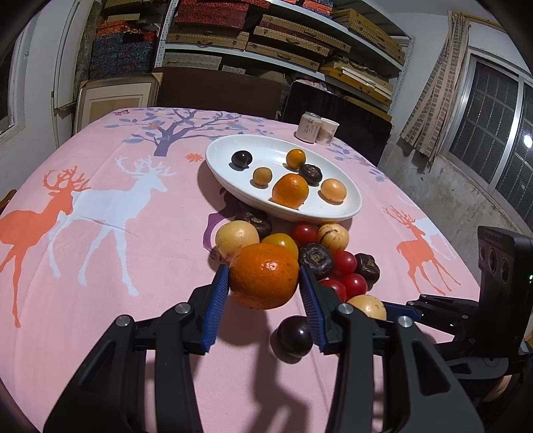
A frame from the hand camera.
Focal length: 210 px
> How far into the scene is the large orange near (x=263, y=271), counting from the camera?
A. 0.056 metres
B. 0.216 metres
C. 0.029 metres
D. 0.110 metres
D
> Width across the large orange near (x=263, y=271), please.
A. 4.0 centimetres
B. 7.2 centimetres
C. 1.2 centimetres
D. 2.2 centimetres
A
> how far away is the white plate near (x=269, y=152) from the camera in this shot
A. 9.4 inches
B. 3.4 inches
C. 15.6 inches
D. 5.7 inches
C
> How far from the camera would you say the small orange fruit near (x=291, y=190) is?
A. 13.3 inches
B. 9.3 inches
B
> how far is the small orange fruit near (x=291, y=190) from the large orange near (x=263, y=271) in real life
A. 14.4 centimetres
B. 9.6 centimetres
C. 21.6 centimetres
A
